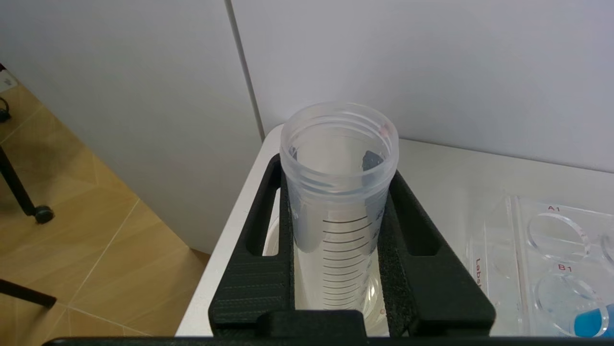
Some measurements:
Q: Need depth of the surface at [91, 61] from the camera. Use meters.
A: I'd say 0.384 m.
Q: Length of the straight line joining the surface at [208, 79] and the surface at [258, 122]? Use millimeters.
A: Roughly 77 mm in a straight line.
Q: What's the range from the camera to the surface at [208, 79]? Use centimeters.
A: 34.1 cm from the camera.
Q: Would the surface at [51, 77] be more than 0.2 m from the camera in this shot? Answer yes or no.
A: Yes
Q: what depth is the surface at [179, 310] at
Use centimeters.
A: Around 97.8 cm.
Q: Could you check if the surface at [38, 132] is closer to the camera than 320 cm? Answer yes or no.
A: Yes
